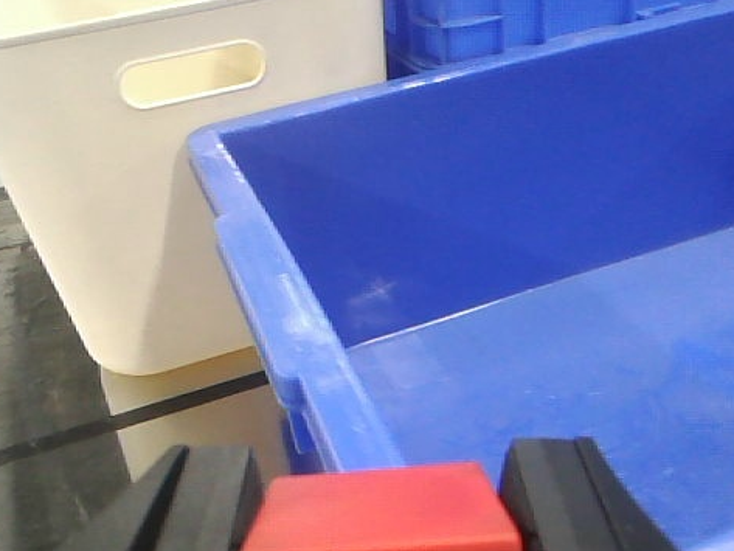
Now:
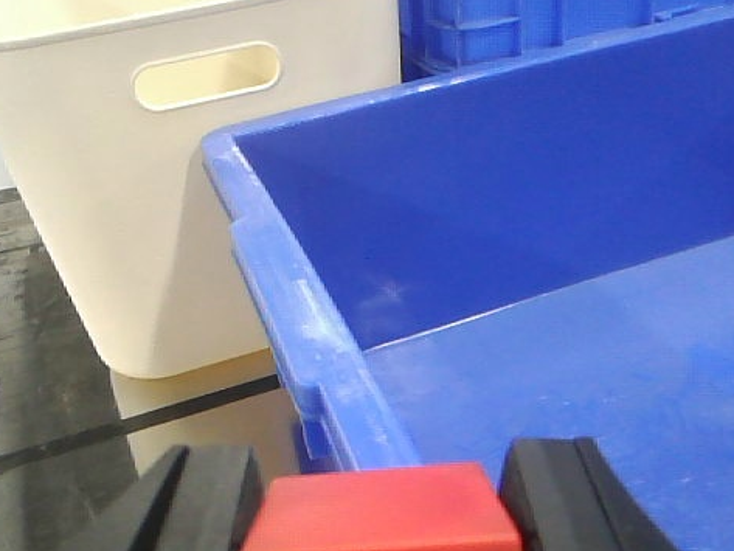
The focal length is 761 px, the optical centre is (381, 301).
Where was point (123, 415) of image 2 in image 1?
[112, 411]
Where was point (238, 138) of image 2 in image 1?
[223, 136]
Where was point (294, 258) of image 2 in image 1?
[276, 253]
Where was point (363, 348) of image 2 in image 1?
[349, 343]
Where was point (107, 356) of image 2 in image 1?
[97, 353]
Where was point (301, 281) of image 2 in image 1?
[283, 275]
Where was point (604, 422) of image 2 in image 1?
[589, 415]
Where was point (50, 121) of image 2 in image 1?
[37, 119]
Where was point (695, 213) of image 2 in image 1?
[680, 209]
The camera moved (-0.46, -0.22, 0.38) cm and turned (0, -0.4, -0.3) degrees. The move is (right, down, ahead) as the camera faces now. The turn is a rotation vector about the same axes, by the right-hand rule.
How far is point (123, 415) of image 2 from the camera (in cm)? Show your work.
Same point in image 1: (112, 411)
Lens distortion: small
Without the rotation = (112, 411) rotated by (0, 0.4, 0.3) degrees = (117, 409)
Shift in x = 117 - 123 = -6 px, too small to triangulate
Depth by eye: about 49.3 cm
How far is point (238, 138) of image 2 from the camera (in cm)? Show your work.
Same point in image 1: (223, 136)
Lens distortion: small
Without the rotation = (223, 136) rotated by (0, 0.4, 0.3) degrees = (229, 135)
Shift in x = 229 - 238 = -9 px, too small to triangulate
Depth by eye: about 41.0 cm
